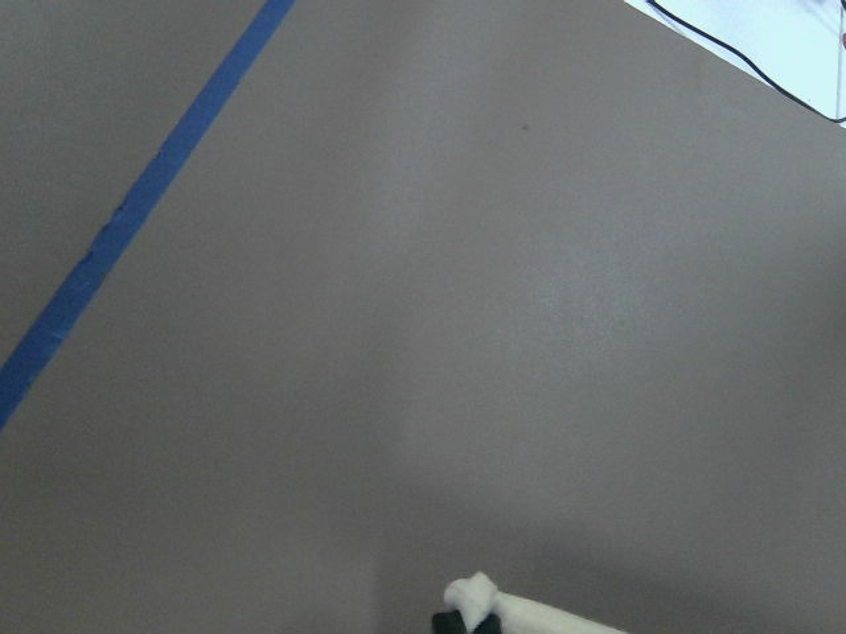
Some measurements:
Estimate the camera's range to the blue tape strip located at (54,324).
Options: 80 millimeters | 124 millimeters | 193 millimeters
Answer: 193 millimeters
